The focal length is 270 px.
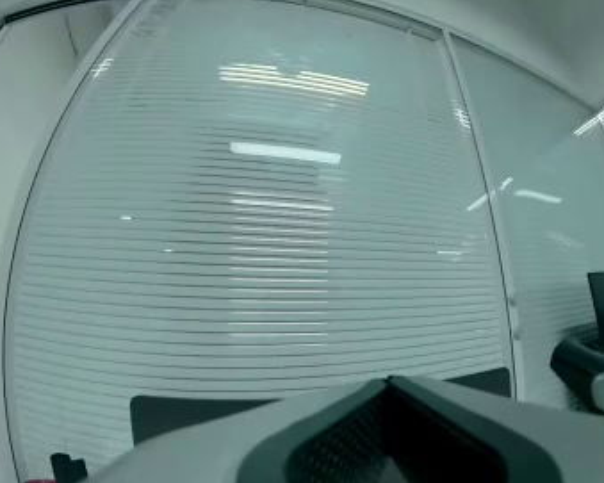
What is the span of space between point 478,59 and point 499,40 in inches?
14.59

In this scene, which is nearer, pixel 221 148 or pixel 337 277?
pixel 337 277

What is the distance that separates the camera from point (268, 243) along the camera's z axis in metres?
0.560

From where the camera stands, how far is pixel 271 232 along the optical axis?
0.567 m

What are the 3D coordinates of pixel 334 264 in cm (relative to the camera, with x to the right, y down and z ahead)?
(6.5, 4.8, 55.6)

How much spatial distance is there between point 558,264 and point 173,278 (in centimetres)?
106.4

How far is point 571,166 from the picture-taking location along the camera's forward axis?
75.8 centimetres

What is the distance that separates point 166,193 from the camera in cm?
57.6

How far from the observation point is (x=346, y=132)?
66.6 cm

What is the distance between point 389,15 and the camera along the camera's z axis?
875 millimetres

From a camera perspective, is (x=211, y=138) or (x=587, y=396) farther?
(x=211, y=138)

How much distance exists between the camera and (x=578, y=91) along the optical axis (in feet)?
3.187

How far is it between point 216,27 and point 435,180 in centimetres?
84.8

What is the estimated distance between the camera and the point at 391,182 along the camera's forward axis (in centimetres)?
63.2

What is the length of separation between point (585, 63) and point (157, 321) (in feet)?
8.273

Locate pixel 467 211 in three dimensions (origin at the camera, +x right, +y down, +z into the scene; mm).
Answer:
(441, -87, 630)

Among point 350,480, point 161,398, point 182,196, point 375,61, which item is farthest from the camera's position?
point 375,61

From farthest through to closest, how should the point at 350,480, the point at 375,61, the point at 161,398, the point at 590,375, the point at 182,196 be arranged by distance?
the point at 375,61 → the point at 182,196 → the point at 161,398 → the point at 590,375 → the point at 350,480

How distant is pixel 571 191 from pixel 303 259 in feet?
3.531

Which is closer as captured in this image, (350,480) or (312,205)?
(350,480)

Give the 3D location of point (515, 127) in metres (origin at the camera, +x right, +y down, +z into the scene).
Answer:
(0.789, -0.457, 0.770)

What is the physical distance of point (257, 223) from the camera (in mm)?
572

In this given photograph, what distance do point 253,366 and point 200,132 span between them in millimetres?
529
